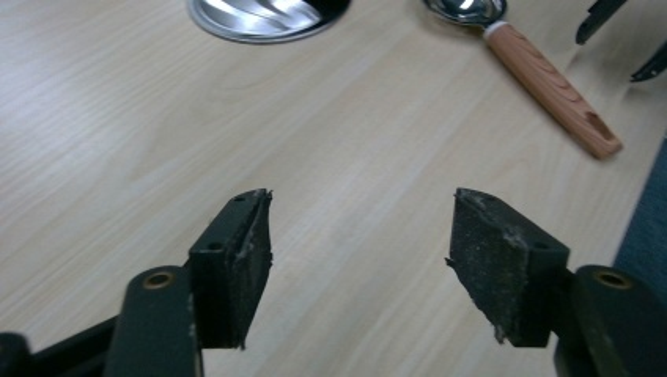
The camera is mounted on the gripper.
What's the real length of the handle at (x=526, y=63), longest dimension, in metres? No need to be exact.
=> 0.13 m.
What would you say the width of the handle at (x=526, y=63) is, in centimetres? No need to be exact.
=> It measures about 2 cm.
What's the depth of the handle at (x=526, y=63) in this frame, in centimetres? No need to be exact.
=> Estimated at 25 cm.
